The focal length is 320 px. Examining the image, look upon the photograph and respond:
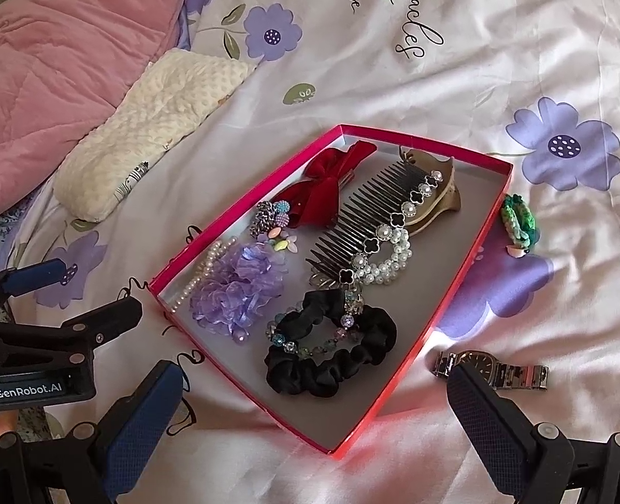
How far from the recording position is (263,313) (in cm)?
23.0

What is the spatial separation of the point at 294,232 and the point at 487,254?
167 mm

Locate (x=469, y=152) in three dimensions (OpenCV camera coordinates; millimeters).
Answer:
(156, -101, 276)

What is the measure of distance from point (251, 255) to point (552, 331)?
0.749 ft

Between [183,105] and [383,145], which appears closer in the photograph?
[383,145]

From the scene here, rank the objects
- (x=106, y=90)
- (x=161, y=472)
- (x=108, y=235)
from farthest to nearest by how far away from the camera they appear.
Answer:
(x=106, y=90), (x=108, y=235), (x=161, y=472)

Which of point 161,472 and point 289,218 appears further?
point 289,218

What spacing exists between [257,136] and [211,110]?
0.176 m

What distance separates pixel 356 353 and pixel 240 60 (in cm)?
64.3

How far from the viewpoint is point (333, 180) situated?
11.71 inches

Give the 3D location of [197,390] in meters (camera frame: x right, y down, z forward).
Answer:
(-0.077, 0.094, 0.194)

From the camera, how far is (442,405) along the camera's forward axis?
6.38 inches

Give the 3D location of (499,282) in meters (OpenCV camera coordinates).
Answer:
(0.140, 0.021, 0.206)

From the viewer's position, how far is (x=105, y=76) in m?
0.489

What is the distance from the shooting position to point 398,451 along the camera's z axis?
0.143 metres

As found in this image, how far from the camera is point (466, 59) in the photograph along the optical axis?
357mm

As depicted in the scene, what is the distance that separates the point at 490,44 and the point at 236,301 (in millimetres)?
477

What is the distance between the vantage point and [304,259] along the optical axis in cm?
26.1

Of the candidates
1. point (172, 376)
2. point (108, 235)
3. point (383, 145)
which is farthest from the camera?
point (108, 235)

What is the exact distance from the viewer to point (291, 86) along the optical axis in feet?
1.616

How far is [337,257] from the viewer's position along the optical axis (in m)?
0.231

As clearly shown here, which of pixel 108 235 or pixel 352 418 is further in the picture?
pixel 108 235

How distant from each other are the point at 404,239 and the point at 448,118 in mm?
216
